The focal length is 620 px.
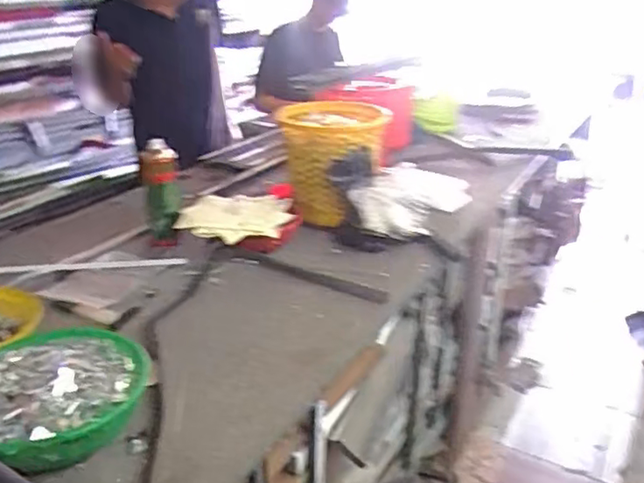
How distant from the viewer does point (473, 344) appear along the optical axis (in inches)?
67.79

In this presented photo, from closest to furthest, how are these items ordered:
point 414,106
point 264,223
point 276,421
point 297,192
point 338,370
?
point 276,421
point 338,370
point 264,223
point 297,192
point 414,106

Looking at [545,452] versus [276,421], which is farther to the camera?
[545,452]

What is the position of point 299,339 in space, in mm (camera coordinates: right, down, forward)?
(-37, 165, 1044)

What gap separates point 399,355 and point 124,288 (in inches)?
22.87

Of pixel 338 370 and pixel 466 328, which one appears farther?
pixel 466 328

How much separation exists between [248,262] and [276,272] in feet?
0.220

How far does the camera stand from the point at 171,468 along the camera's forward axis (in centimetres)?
75.0

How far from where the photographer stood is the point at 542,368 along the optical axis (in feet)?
8.102

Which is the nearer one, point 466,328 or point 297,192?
point 297,192

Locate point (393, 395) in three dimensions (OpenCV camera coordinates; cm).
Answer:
(15.6, 33.9, 136.0)

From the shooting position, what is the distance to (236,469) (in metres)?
0.747

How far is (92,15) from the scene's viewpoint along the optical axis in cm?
250.2

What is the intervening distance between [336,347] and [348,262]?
259 millimetres

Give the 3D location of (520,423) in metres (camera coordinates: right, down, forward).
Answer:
(0.740, 0.681, 2.297)

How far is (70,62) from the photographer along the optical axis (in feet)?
8.631

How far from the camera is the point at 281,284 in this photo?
46.44 inches

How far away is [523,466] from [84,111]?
2263 mm

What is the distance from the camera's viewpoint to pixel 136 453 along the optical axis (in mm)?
780

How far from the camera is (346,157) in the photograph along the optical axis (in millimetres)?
1287

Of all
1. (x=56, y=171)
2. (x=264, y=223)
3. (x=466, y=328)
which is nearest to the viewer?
(x=264, y=223)

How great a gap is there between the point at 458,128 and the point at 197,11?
98.7 cm

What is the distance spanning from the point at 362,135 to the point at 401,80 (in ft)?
2.156
